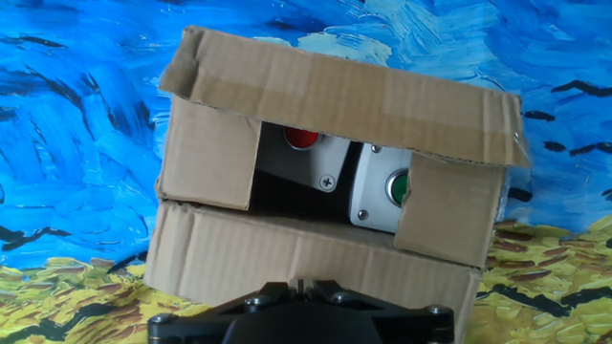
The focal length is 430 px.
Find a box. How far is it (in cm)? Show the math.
Location: (243, 81)
Edges: (164, 157), (491, 226)
Span in pixels = √((491 − 164)² + (226 − 157)²) = 334 px
Actual span ≈ 20.4 cm
Distance = focal length × actual span / span in pixels = 430 × 20.4 / 334 = 26.3 cm
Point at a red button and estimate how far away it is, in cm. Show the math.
Location: (302, 139)
Edges: (285, 136), (315, 142)
Span in pixels = √((315 − 285)² + (142 − 136)²) = 31 px
Actual span ≈ 2.2 cm
Distance = focal length × actual span / span in pixels = 430 × 2.2 / 31 = 30.5 cm
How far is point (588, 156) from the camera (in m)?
0.400
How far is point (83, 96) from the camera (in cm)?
40.5
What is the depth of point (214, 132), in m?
0.265
